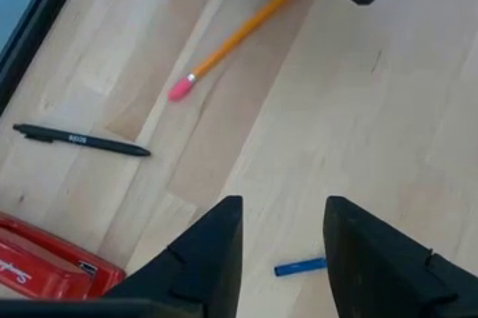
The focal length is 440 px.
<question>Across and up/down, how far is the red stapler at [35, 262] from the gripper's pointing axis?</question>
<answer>Left 174 mm and down 144 mm</answer>
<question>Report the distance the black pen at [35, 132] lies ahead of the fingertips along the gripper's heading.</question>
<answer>297 mm</answer>
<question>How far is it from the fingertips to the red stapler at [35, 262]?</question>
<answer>291 mm</answer>
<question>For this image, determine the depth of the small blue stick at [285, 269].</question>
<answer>346 mm</answer>
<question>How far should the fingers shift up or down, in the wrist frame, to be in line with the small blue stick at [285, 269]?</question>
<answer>Down 157 mm</answer>
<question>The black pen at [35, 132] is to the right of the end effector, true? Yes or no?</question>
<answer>No</answer>
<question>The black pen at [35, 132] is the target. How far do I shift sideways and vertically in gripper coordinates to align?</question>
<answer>Left 214 mm and down 77 mm</answer>
